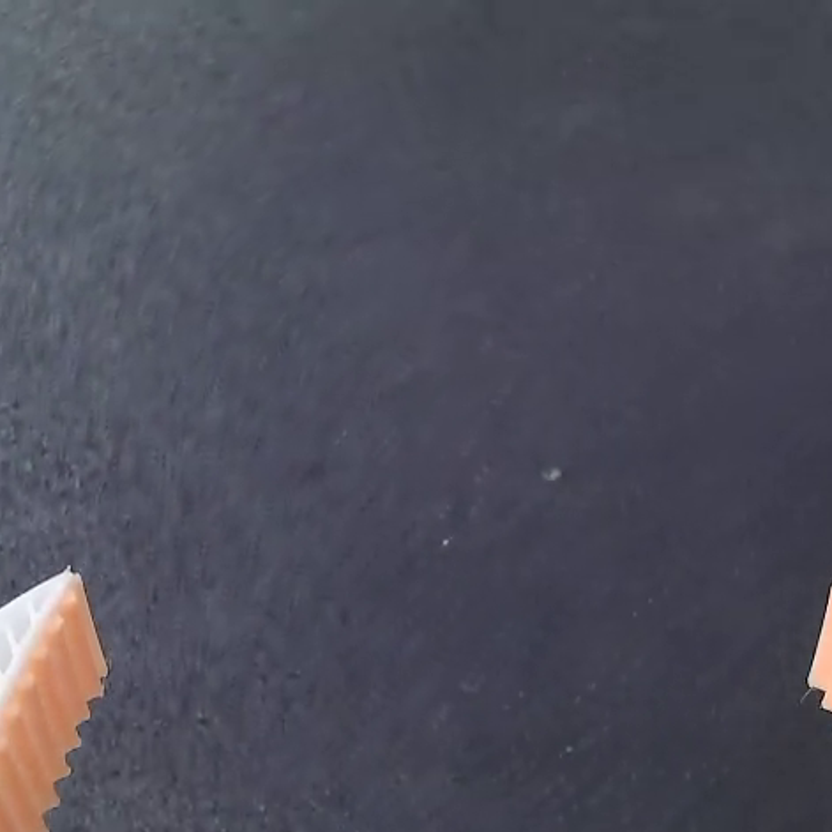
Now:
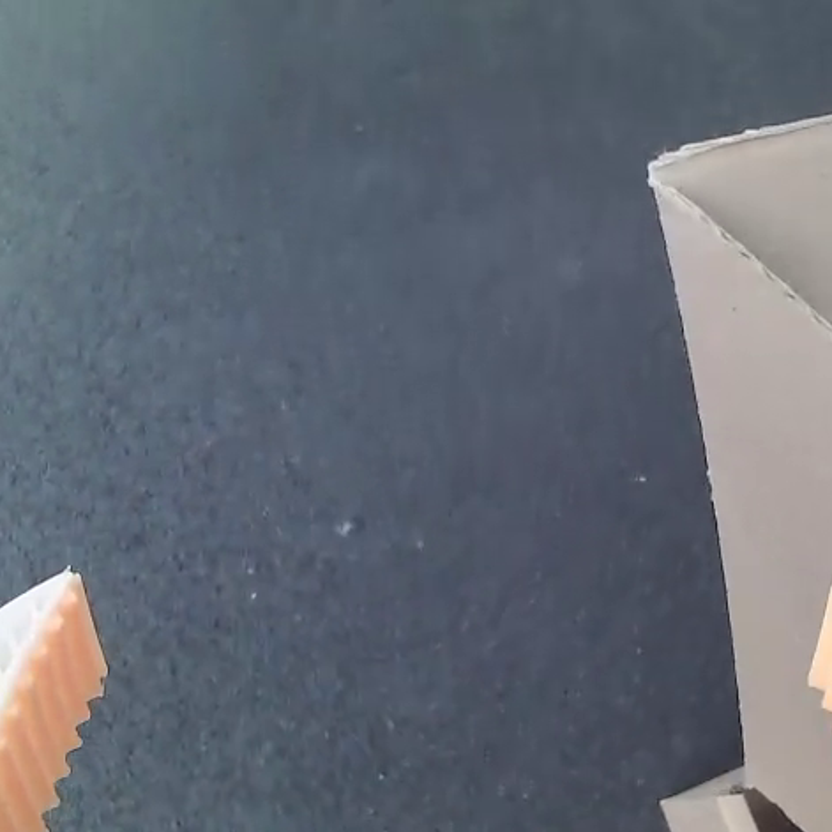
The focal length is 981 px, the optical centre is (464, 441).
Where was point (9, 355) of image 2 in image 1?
[175, 265]
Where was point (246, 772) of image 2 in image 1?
[417, 735]
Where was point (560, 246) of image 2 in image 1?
[779, 208]
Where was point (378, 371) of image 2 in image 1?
[592, 315]
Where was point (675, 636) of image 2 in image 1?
out of view
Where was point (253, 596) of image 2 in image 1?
[445, 542]
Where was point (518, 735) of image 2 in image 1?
[716, 712]
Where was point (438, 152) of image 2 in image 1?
[654, 100]
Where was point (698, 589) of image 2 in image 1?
out of view
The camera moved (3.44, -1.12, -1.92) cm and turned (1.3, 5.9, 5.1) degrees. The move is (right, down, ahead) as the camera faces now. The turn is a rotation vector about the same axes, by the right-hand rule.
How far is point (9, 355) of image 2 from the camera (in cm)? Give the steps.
Same point in image 1: (175, 265)
Lens distortion: too large to triangulate
Depth ≈ 33.4 cm
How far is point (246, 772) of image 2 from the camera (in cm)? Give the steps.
Same point in image 1: (417, 735)
Lens distortion: too large to triangulate
Depth ≈ 27.5 cm
